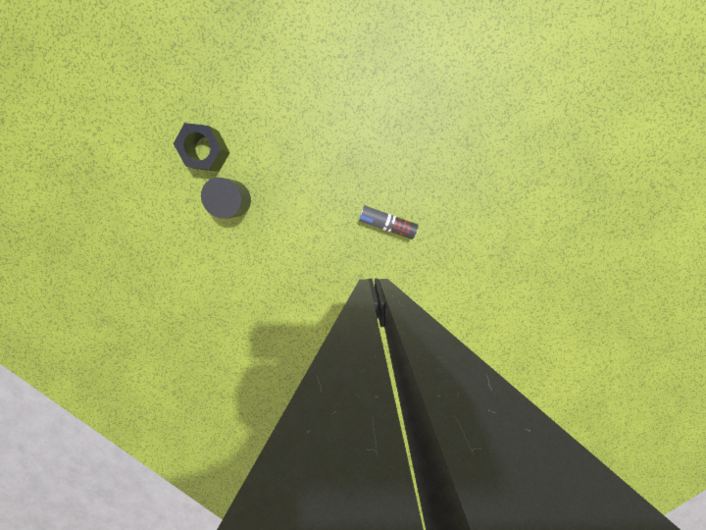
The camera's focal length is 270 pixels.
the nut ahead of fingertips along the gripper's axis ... 10.6 centimeters
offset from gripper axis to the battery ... right: 2.0 centimeters; up: 2.3 centimeters
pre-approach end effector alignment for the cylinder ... left: 11.1 centimeters; up: 4.3 centimeters
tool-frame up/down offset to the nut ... up: 8.6 centimeters
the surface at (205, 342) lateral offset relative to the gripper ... left: 15.6 centimeters
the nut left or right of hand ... left
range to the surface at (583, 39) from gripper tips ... 26.4 centimeters
